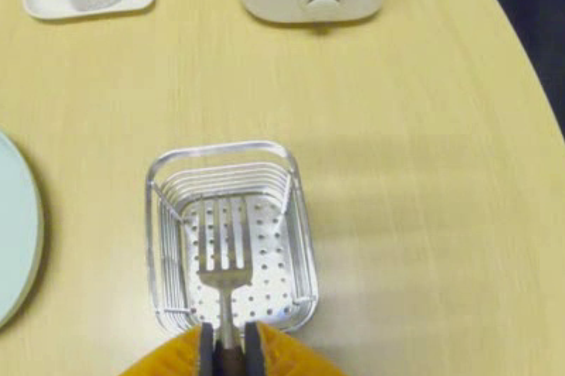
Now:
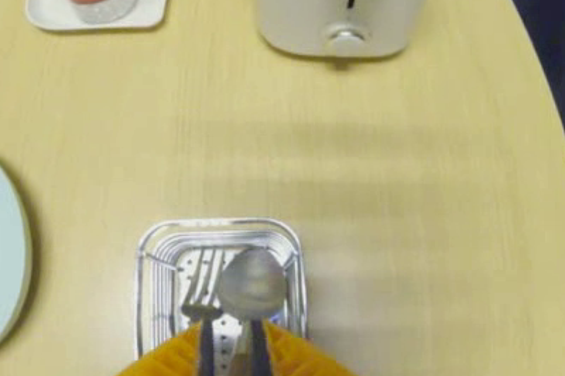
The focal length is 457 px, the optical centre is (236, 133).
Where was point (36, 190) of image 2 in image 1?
[44, 164]
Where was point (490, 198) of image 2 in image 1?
[476, 143]
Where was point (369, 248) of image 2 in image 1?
[366, 194]
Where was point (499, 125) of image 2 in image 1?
[476, 77]
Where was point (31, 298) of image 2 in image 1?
[43, 271]
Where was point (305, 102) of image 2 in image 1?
[292, 67]
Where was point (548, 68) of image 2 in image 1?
[526, 42]
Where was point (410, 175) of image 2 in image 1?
[397, 126]
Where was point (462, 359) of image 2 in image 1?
[472, 298]
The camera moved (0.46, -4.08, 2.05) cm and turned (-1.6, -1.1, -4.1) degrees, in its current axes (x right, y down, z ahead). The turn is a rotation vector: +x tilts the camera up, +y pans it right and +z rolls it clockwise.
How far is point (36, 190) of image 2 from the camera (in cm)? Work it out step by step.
In image 1: (44, 164)
Lens distortion: too large to triangulate
Depth: about 31.5 cm
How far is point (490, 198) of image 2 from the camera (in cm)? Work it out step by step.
In image 1: (476, 143)
Lens distortion: too large to triangulate
Depth: about 29.5 cm
